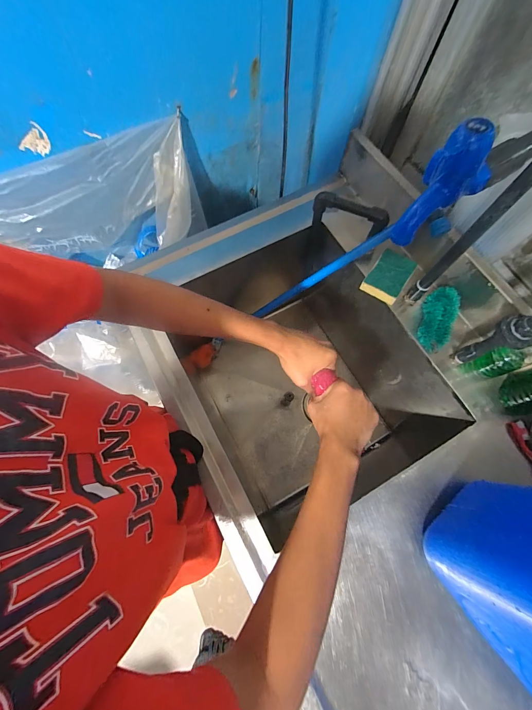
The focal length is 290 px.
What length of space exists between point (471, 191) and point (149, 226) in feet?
2.33

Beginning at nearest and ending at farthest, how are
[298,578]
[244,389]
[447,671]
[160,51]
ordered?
[298,578] → [447,671] → [160,51] → [244,389]

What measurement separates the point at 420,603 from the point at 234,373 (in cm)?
64.9

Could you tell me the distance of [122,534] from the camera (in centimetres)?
25.8

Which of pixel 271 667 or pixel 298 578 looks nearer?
pixel 271 667

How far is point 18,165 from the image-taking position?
0.53m

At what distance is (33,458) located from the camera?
21.8 cm

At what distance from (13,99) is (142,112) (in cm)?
19.4

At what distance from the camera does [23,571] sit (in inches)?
6.59

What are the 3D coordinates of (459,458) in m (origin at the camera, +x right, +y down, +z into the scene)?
(0.334, 0.179, 0.500)

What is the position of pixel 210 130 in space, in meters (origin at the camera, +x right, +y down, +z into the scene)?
(-0.119, -0.480, 0.618)

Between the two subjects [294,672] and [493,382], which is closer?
[294,672]

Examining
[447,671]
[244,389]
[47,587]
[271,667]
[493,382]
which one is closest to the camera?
[47,587]

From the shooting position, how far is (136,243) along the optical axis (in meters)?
0.77

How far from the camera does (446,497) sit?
0.48 m

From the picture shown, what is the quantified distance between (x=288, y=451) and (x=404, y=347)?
42.7 centimetres

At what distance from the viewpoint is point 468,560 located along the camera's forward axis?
0.35 meters

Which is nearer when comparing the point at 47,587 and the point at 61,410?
the point at 47,587

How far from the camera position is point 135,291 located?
1.195ft

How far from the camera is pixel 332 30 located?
0.56m

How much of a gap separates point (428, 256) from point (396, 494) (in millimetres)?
462

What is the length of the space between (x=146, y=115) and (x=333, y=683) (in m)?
0.97

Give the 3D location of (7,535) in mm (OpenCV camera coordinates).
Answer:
(-161, 112, 180)
